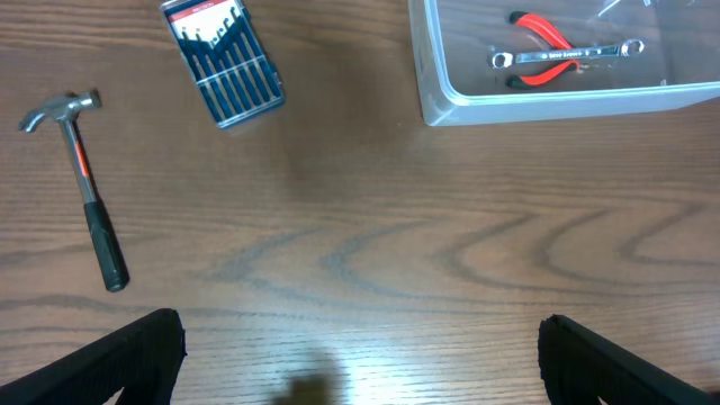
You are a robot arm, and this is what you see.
The dark rounded handle seen at (114, 269) is on the left or the right of the end effector?
left

To aim straight at the hammer, how far up or down in the gripper frame should the gripper travel? [cm] Count up as positive.
0.6

How should I move — left/right, up/down — so the gripper aims at the blue drill-bit case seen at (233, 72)? [cm] Positive means right and up.
[-12.2, 3.1]

Left/right offset of the hammer with respect to the end effector? [cm] Count right as positive.
-27.2

How far must you still advance to be level with the hammer? [cm]
26.1

Along the tool's pointing axis, how far past the tip is the blue drill-bit case? [cm]
29.3

